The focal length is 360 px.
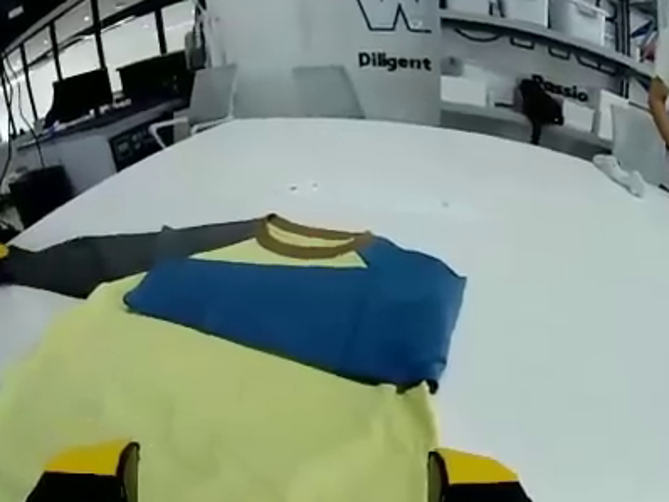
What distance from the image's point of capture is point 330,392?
0.748 feet

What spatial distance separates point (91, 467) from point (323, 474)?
0.14 meters

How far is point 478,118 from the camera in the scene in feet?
6.62

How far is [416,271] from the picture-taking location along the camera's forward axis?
0.34m

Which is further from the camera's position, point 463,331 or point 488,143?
point 488,143

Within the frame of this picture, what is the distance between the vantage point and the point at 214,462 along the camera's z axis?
17.7cm

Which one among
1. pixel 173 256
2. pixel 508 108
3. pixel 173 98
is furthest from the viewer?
pixel 173 98

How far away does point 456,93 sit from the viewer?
1.79 m

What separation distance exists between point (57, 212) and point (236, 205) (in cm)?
40.0

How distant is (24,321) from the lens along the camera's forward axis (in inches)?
10.84

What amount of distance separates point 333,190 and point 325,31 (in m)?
2.33

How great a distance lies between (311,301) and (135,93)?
3.81 m

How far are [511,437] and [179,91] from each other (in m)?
2.79

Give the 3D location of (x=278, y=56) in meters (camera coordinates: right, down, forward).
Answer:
(-0.358, -1.469, 2.345)

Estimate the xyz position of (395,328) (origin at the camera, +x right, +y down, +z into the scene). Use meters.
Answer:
(0.049, 0.060, 0.273)

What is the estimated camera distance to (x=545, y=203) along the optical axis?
0.53 meters

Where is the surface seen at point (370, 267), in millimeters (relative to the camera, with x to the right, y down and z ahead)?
(36, 16, 347)

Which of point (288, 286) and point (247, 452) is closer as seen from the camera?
point (247, 452)

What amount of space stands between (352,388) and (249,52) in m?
2.67

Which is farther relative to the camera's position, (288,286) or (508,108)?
(508,108)

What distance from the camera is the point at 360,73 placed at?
242.1 centimetres

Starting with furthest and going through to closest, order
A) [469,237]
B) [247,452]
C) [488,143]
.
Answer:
[488,143]
[469,237]
[247,452]

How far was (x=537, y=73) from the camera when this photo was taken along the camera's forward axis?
2034mm
